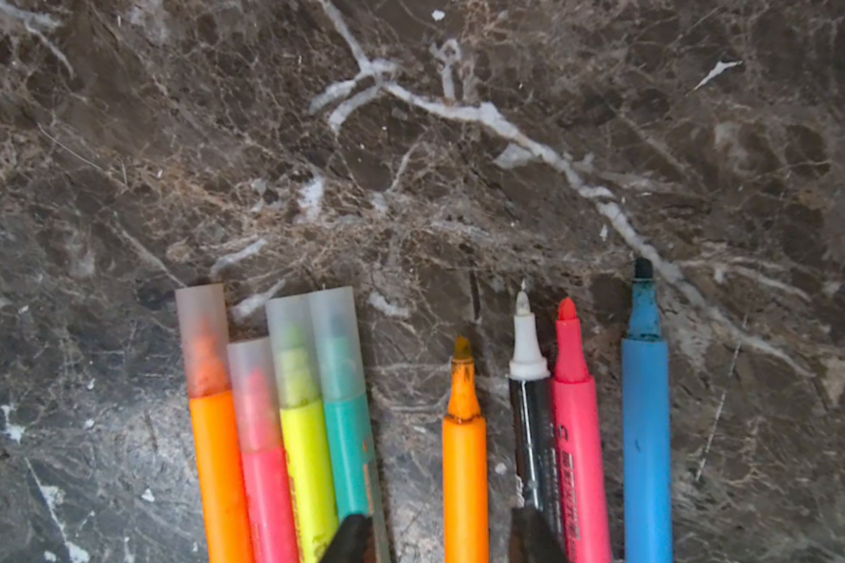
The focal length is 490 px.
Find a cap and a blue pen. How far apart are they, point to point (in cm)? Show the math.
Cap: pixel (204, 331), depth ≈ 16.9 cm
Blue pen: pixel (643, 346), depth ≈ 16.2 cm
Difference in the image plane ≈ 14.9 cm
Depth difference = 16.9 − 16.2 = 0.7 cm
Total distance = √(difference in the image plane² + depth difference²) = √(14.9² + 0.7²) = 14.9 cm
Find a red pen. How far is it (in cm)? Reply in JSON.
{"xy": [576, 388], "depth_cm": 16.3}
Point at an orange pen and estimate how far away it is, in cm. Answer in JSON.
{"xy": [465, 425], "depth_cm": 16.4}
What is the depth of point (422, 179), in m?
0.177
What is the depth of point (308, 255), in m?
0.179
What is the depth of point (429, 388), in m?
0.178
